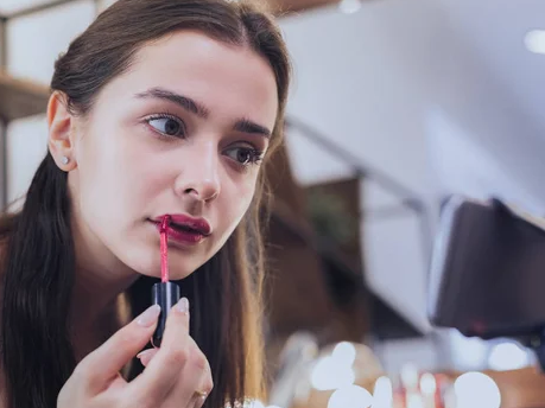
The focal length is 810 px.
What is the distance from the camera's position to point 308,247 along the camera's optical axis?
3907 millimetres

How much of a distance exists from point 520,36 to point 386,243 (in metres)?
1.80

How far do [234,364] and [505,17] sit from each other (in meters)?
5.00

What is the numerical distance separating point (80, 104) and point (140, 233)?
228 mm

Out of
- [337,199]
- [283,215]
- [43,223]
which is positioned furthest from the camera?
[337,199]

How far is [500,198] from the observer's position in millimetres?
1030

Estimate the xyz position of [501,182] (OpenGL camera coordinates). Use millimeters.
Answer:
(2030, 194, -7278)

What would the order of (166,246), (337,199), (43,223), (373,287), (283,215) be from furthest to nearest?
1. (373,287)
2. (337,199)
3. (283,215)
4. (43,223)
5. (166,246)

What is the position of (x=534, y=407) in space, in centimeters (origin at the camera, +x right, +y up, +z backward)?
(77, -60, -242)

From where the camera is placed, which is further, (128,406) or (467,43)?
(467,43)

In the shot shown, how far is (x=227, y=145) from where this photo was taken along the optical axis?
1.07 metres

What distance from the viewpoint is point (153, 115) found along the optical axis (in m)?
1.02

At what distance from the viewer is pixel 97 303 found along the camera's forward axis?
50.6 inches

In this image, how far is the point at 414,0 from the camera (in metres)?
6.03

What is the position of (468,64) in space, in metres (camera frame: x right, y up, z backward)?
(1.55, 1.10, -6.51)

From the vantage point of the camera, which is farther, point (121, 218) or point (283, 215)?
point (283, 215)

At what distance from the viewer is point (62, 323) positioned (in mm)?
1143

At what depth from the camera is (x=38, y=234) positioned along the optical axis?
3.84 ft

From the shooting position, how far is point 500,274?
101 centimetres

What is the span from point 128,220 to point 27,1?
198cm

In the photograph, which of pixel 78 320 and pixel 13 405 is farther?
pixel 78 320

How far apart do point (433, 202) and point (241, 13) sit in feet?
18.7

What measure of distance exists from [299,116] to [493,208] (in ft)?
16.7
